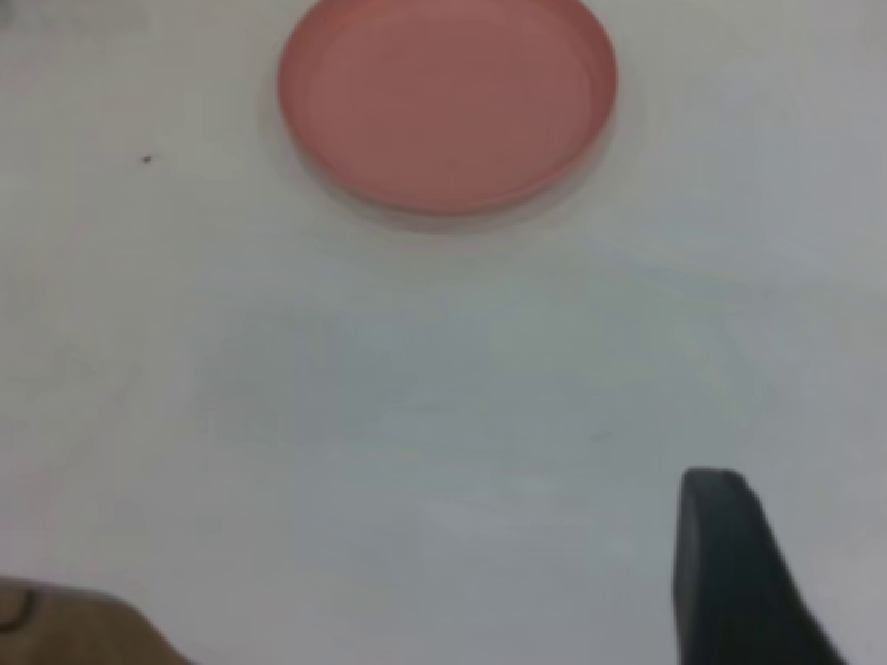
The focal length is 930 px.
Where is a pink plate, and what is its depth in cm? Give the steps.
Pixel: (447, 83)
Opposite edges: (279, 85), (615, 85)
Apparent span = 615 - 279 = 336 px
Actual span: about 20.2 cm
Distance from the camera = focal length * actual span / apparent span = 930 * 20.2 / 336 = 55.9 cm
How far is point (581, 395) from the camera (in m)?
0.471
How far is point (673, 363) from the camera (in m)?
0.481
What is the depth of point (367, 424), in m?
0.463
